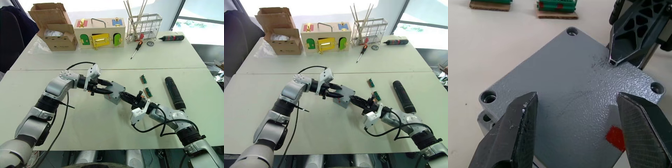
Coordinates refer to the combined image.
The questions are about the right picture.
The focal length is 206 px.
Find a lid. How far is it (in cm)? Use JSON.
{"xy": [573, 109], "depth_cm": 10.2}
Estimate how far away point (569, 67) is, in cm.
11.7
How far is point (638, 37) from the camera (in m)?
0.127
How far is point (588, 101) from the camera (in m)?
0.108
